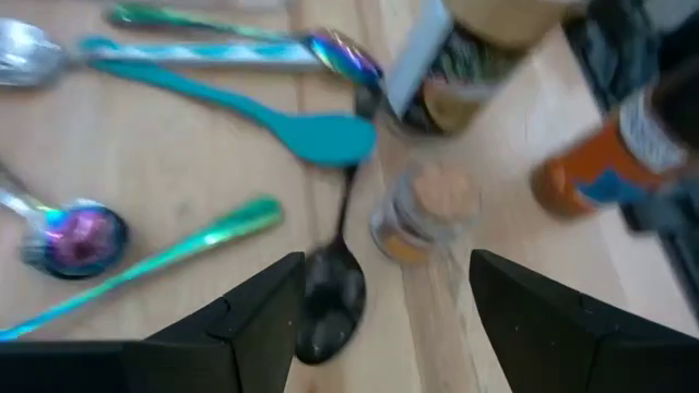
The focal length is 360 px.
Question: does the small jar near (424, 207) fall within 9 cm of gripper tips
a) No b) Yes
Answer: b

